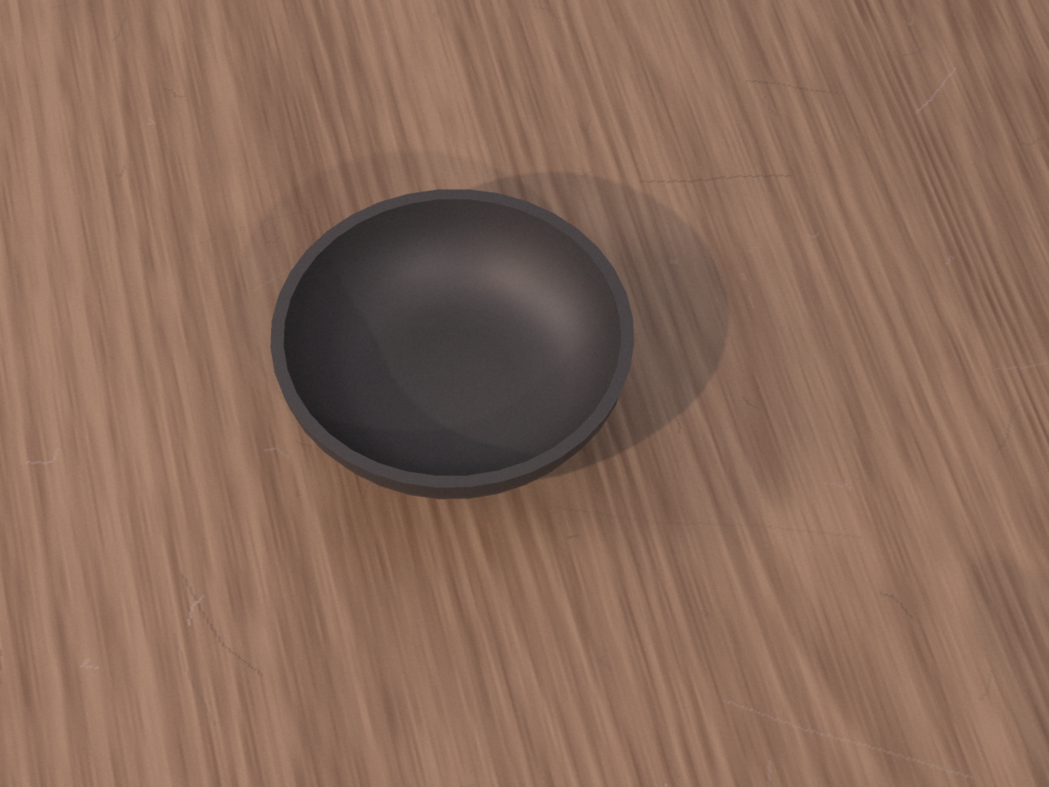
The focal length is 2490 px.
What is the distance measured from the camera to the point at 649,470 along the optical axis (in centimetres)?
57.5

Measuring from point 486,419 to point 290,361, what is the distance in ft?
0.156

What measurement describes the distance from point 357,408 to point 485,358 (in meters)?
0.033

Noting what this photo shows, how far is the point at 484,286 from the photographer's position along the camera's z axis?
0.596 m

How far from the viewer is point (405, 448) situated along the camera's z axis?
1.881ft

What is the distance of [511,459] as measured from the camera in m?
0.570

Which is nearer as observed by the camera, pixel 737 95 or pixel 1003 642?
pixel 1003 642

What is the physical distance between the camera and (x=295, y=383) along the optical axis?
22.26 inches

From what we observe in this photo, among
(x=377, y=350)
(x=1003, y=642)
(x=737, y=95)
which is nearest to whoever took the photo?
(x=1003, y=642)

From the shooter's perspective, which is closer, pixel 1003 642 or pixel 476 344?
pixel 1003 642

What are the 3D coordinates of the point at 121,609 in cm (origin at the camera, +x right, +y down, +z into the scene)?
(-9.0, 4.8, 55.4)

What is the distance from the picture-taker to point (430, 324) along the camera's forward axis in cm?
59.3

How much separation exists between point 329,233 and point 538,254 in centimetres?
5.0

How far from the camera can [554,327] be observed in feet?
1.932

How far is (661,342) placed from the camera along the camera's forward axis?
1.952 feet

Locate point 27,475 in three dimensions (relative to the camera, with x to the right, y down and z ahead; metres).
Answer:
(-0.115, 0.019, 0.573)

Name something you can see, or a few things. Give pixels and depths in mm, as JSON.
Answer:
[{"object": "bowl", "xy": [452, 343], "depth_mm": 590}]

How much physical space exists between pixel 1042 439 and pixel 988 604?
0.154ft
